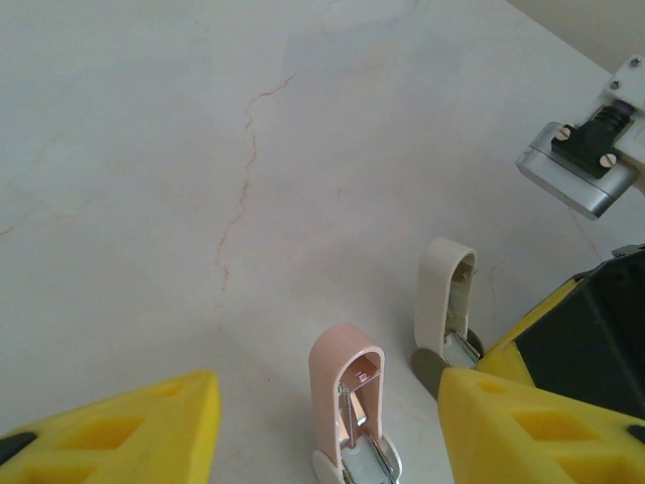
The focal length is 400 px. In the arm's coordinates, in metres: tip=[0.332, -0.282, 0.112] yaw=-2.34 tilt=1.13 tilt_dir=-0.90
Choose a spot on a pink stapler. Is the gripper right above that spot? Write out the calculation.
Pink stapler: pixel (347, 398)
Where the gripper would land: (274, 458)
Gap right in the picture ~ 0.019 m
Gap up in the picture ~ 0.012 m
Picture right, in the arm's axes = (cos(yaw), sin(yaw)) = (cos(-2.34), sin(-2.34)) = (-0.696, -0.718)
Picture up, in the arm's axes = (-sin(yaw), cos(yaw)) = (0.718, -0.696)
Move = gap right * picture right + gap up * picture up = 0.019 * (-0.696, -0.718) + 0.012 * (0.718, -0.696) = (-0.005, -0.022) m
Target = tip + move = (0.332, -0.282) + (-0.005, -0.022) = (0.327, -0.304) m
Length of the move = sqrt((-0.005)**2 + (-0.022)**2) = 0.023 m
Lined up (within 0.02 m)? 0.023 >= 0.02, so no
